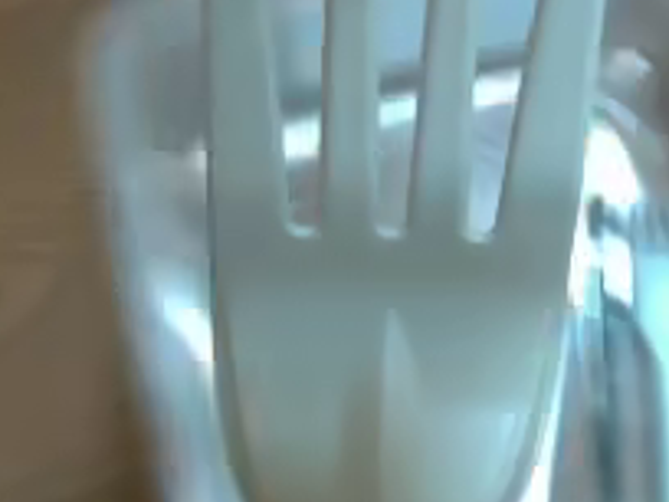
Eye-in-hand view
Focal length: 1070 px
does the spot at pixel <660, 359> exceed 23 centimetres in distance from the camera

yes

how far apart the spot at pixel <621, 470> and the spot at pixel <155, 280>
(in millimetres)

174 millimetres

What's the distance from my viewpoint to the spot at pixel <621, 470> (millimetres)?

347 millimetres

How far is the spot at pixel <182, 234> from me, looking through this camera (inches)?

10.7 inches

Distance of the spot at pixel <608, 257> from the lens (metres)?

0.359 metres

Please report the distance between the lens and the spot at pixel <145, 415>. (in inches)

13.8 inches

